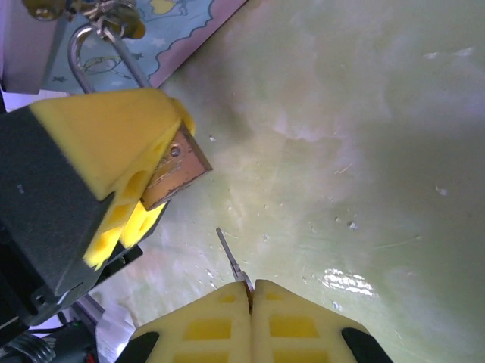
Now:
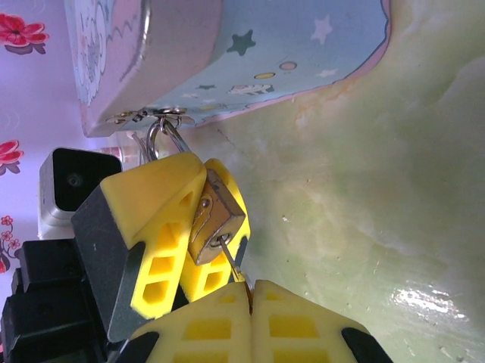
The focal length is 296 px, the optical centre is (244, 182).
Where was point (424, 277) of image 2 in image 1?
[326, 159]
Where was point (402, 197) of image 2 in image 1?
[311, 89]
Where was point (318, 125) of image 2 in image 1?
[243, 36]
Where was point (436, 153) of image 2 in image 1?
[337, 40]
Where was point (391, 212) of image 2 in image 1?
[302, 106]
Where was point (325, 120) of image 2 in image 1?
[249, 30]
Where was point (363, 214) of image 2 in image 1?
[279, 114]
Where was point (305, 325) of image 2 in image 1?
on the gripper
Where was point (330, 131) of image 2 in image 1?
[253, 40]
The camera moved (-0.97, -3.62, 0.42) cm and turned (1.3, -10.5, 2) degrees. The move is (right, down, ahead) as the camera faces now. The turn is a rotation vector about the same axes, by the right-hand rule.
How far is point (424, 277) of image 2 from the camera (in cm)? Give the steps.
Same point in image 1: (326, 159)
Lens distortion: small
Without the rotation = (326, 159) rotated by (-1.3, 10.5, -2) degrees = (387, 160)
Disparity in y = 160 - 277 = -117 px
Pixels from centre = 160 - 182 = -22 px
Depth = (focal length * move down - pixels from centre * move ahead) / disparity = (296 * (-3.62) - (-22) * 0.42) / (-117) = (-1071.52 - (-9.24)) / (-117) = -1062.28 / (-117) = 9.1 cm
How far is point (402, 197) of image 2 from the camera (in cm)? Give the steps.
Same point in image 1: (311, 89)
Lens distortion: small
Without the rotation = (311, 89) rotated by (-1.3, 10.5, -2) degrees = (367, 88)
Disparity in y = 88 - 197 = -109 px
Pixels from centre = 88 - 182 = -94 px
Depth = (focal length * move down - pixels from centre * move ahead) / disparity = (296 * (-3.62) - (-94) * 0.42) / (-109) = (-1071.52 - (-39.48)) / (-109) = -1032.04 / (-109) = 9.5 cm
